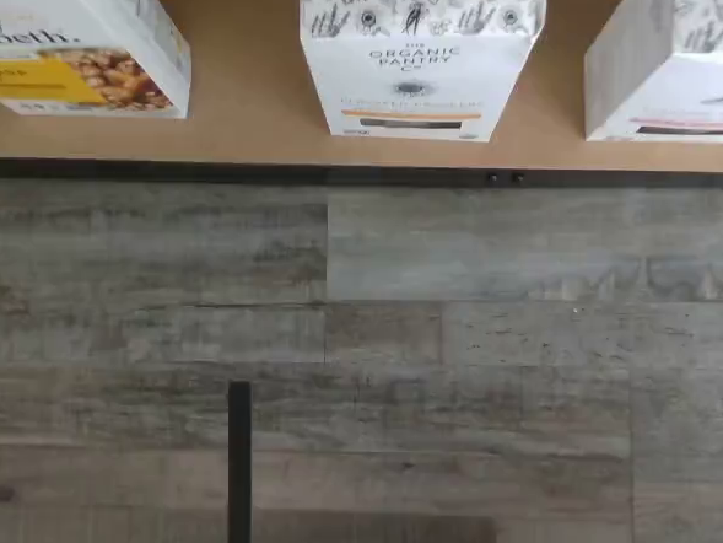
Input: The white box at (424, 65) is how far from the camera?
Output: About 411 millimeters.
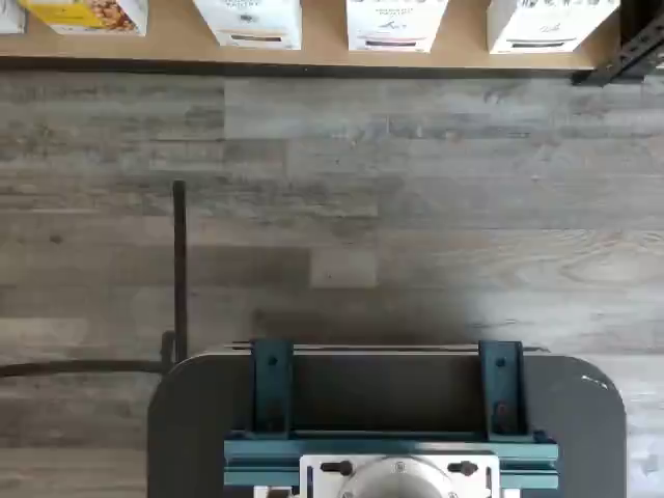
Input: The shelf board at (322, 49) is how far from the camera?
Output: About 924 millimeters.
